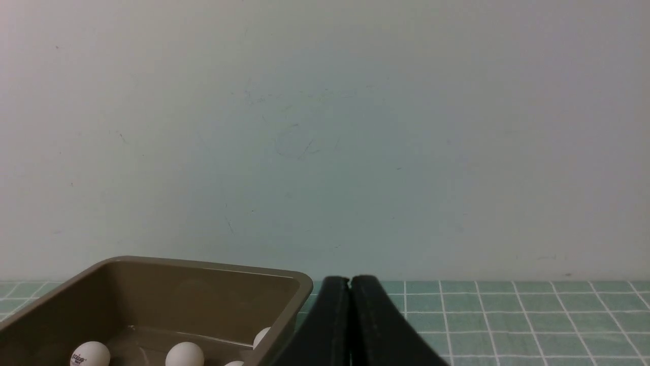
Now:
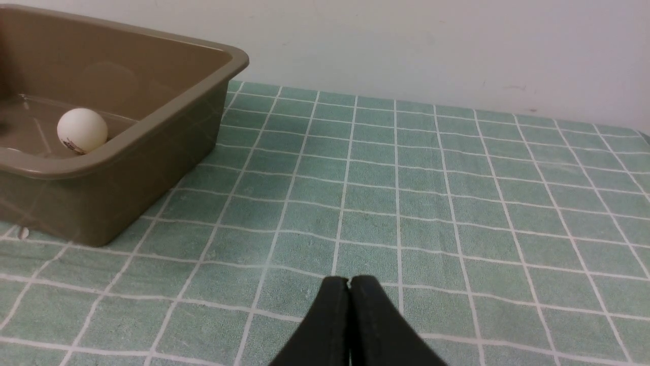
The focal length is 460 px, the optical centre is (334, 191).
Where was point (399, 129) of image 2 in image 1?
[448, 313]
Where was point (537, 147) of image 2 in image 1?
[578, 316]
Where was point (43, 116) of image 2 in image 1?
[147, 345]
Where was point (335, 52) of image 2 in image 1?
[380, 248]
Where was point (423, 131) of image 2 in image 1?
[470, 313]
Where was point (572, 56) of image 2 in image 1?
[590, 227]
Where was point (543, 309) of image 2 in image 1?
out of view
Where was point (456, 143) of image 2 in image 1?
[502, 322]
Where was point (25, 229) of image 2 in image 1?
out of view
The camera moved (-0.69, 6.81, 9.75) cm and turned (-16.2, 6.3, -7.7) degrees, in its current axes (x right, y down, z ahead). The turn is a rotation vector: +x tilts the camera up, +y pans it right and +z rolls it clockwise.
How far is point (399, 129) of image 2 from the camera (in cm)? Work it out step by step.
In image 1: (448, 313)
Lens distortion: small
With the camera's turn undone = (448, 313) rotated by (16.2, -6.3, 7.7) degrees = (384, 189)
Shift in y = 189 − 129 = 60 px
Pixels from centre = 189 − 191 = -2 px
Depth = (focal length × move down − pixels from centre × move ahead) ÷ shift = (460 × 6.81 − (-2) × 9.75) ÷ 60 = (3132.6 − (-19.5)) ÷ 60 = 3152.1 ÷ 60 = 52.5 cm
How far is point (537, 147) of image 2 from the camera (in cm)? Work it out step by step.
In image 1: (578, 316)
Lens distortion: small
With the camera's turn undone = (578, 316) rotated by (16.2, -6.3, 7.7) degrees = (499, 206)
Shift in y = 206 − 147 = 59 px
Pixels from centre = 206 − 191 = 15 px
Depth = (focal length × move down − pixels from centre × move ahead) ÷ shift = (460 × 6.81 − 15 × 9.75) ÷ 59 = (3132.6 − 146.25) ÷ 59 = 2986.35 ÷ 59 = 50.6 cm
